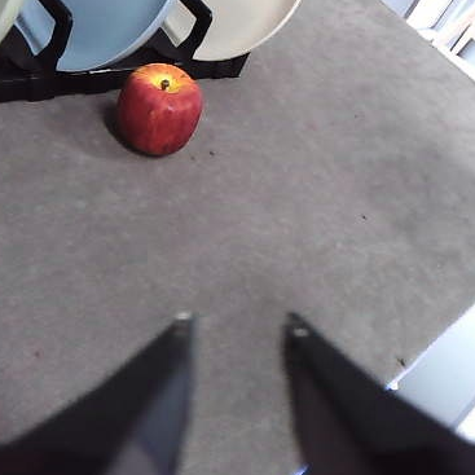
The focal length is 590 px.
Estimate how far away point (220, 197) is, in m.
0.515
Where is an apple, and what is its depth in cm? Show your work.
Location: (159, 100)
Opposite edges: (138, 149), (178, 69)
Span in pixels = √((178 − 138)² + (149 − 69)²) = 89 px
Physical span ≈ 7.5 cm
Distance from the camera = focal length × physical span ÷ span in pixels = 590 × 7.5 ÷ 89 = 49.7 cm
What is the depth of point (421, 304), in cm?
53.3
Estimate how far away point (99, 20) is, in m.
0.504
